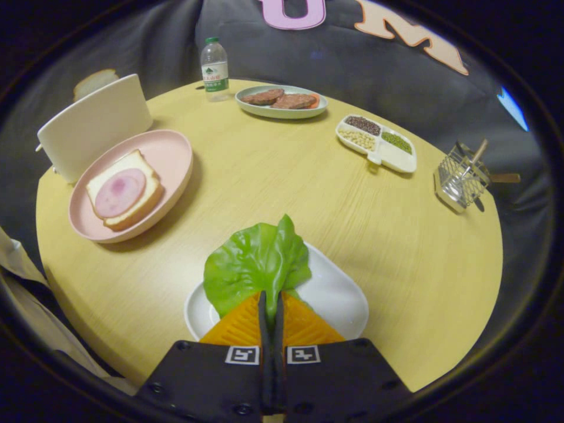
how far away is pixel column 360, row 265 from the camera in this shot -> 19.5 cm
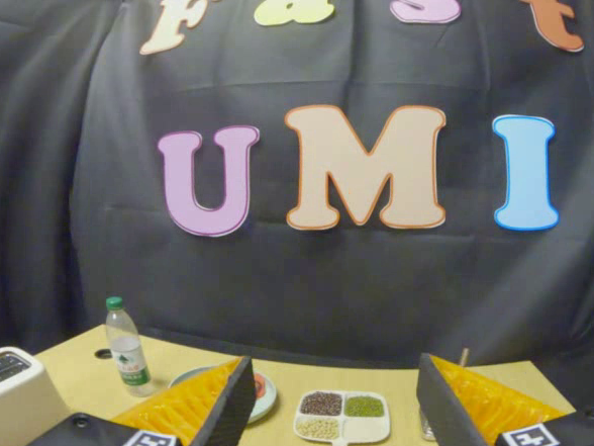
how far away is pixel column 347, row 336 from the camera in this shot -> 75.8 cm
